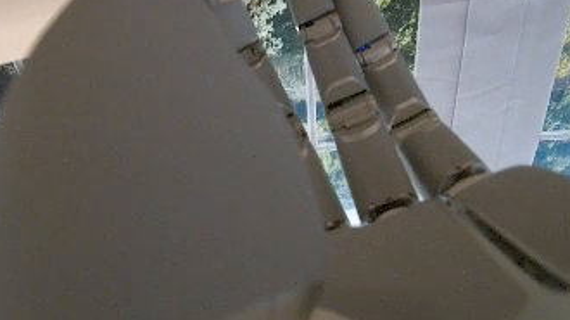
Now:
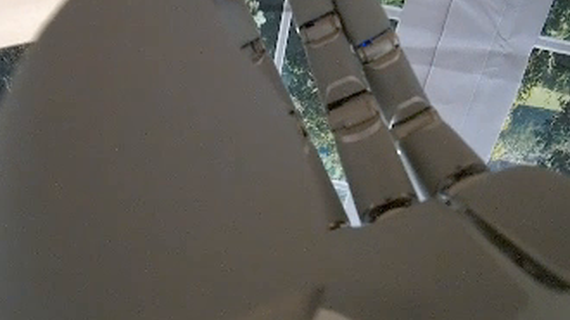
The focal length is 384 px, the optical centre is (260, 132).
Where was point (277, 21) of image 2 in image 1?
hidden
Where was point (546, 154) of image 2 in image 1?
out of view
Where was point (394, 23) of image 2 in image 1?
out of view
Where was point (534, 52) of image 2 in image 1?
out of view
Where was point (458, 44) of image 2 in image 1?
out of view
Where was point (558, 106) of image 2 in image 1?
out of view
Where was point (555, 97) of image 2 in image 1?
out of view
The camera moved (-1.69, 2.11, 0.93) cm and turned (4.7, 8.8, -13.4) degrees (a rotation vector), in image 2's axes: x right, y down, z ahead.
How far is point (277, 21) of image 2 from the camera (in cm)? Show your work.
Match in image 1: hidden, so can't triangulate
Depth ≈ 40.5 cm
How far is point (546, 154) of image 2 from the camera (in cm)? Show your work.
Match in image 1: out of view, so can't triangulate
Depth ≈ 46.2 cm
